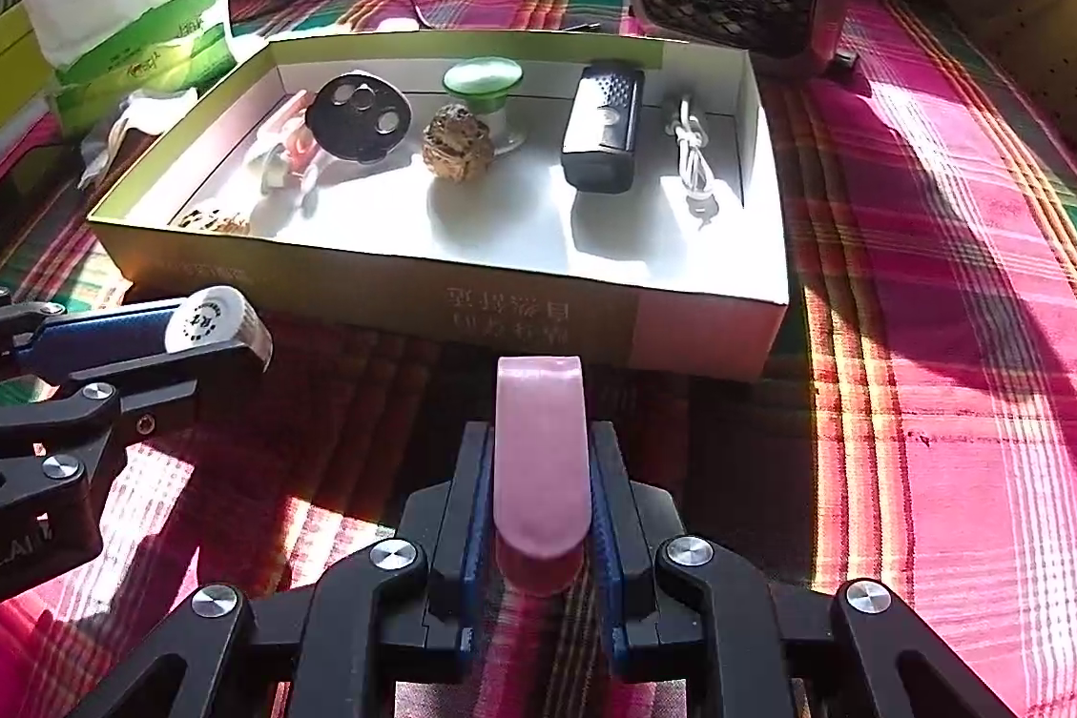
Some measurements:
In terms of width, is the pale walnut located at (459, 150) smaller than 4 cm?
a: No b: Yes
b
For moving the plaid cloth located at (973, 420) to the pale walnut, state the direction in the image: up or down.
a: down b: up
b
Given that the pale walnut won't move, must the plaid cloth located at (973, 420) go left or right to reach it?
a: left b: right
a
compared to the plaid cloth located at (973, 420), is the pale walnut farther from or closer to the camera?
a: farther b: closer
a
